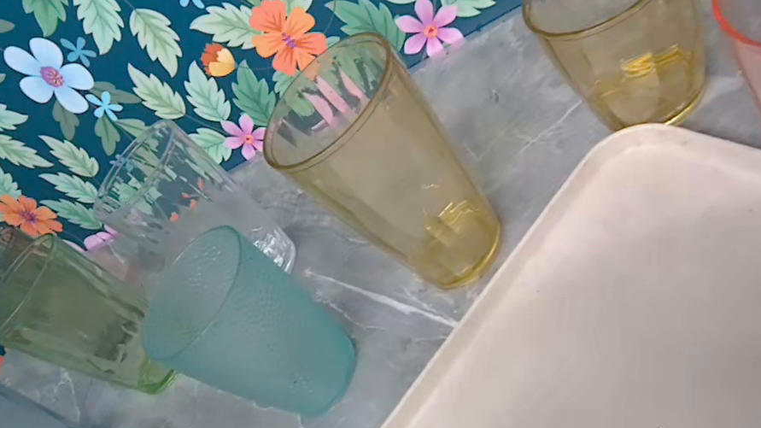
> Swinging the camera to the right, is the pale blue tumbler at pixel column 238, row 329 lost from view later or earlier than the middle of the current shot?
earlier
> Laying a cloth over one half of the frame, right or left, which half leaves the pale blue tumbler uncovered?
right
